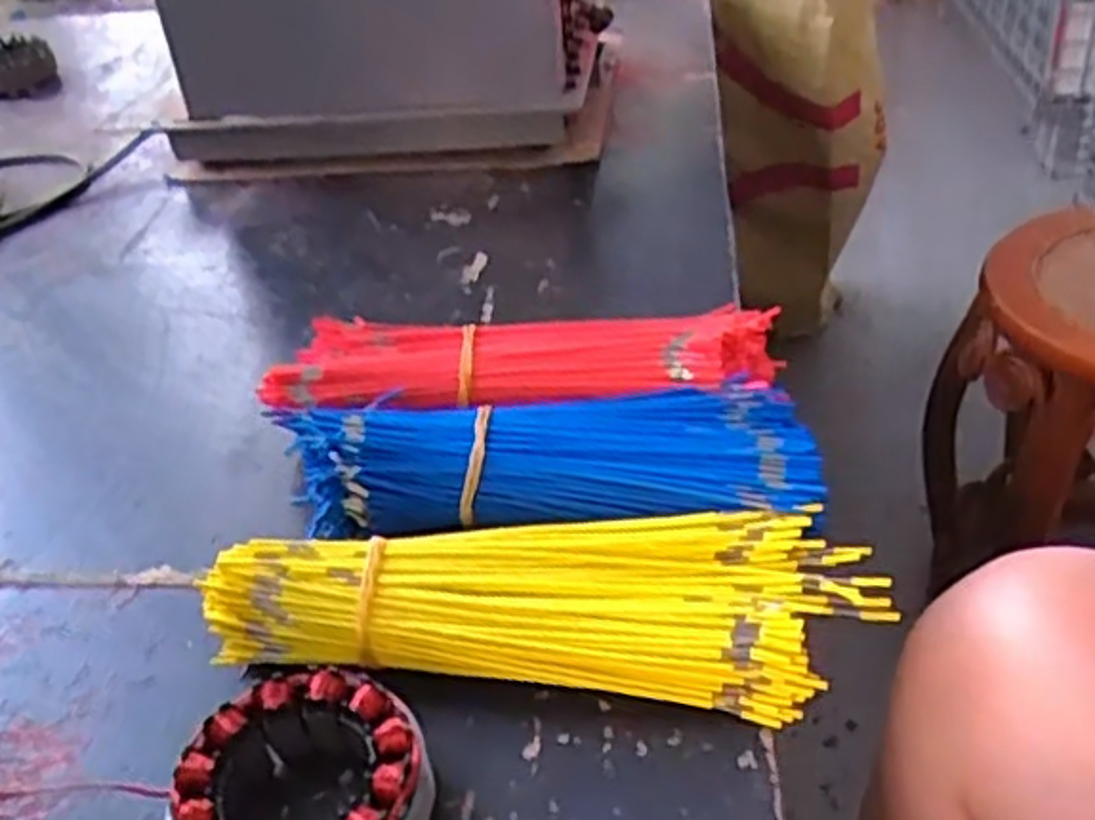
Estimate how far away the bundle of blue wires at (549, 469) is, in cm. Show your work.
Edges: (302, 476), (816, 444)
Real size ≈ 24.5 cm
Apparent size = √((816 - 302)² + (476 - 444)²) = 515 px
Focal length ≈ 1090 px
Distance = focal length × real size / apparent size = 1090 × 24.5 / 515 = 51.9 cm
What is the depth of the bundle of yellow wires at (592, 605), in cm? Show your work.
Edges: (221, 640), (901, 614)
Real size ≈ 28.2 cm
Apparent size = √((901 - 221)² + (640 - 614)²) = 680 px
Distance = focal length × real size / apparent size = 1090 × 28.2 / 680 = 45.2 cm
